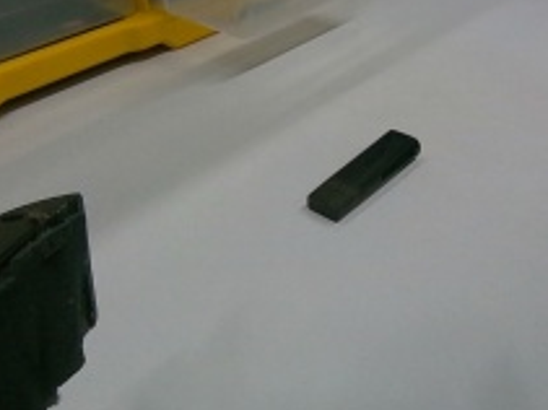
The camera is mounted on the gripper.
How far is pixel column 518, row 258 from where the picture was taken? Roughly is fine. Spell it out.
=> twenty centimetres
I want the one farther from the camera, pixel column 528, row 169 or pixel column 245, row 125.
=> pixel column 245, row 125
How far away does pixel column 190, row 351 sit from the point where this was shot? Roughly is fine. Spell it out.
=> eighteen centimetres
i need the depth for pixel column 167, row 260
Roughly is fine. Spell it out.
=> twenty-one centimetres
I need to know which is nearer the camera, pixel column 211, row 325 or pixel column 546, row 172.
=> pixel column 211, row 325
Based on this photo, what's the distance between pixel column 546, row 172 and pixel column 167, row 260? Roughly is fine. Spell it out.
=> seventeen centimetres
